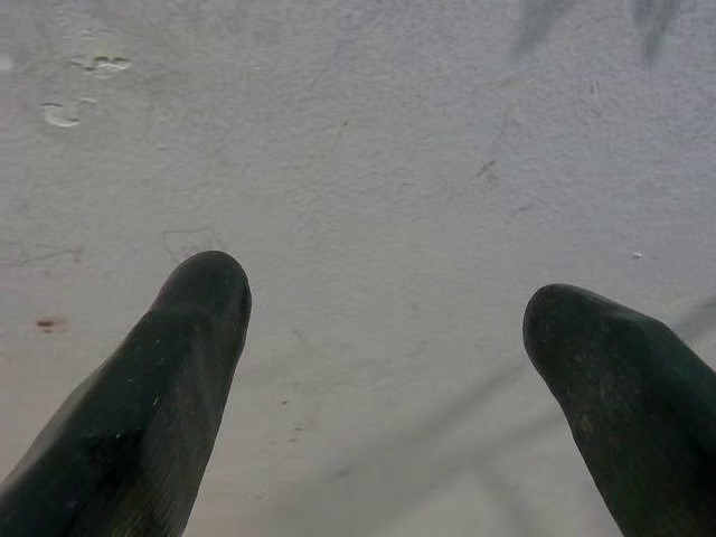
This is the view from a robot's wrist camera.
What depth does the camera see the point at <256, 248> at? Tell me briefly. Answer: The point at <256, 248> lies at roughly 23.0 centimetres from the camera.
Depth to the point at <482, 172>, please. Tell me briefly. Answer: The point at <482, 172> sits 20.7 centimetres from the camera.
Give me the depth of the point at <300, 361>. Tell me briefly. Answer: The camera sees the point at <300, 361> at a depth of 29.4 centimetres.
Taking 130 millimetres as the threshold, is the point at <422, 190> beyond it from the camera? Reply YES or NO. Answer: YES
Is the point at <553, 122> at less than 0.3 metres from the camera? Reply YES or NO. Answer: YES
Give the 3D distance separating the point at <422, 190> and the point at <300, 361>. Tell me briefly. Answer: Going straight from the point at <422, 190> to the point at <300, 361> covers 14.4 centimetres.
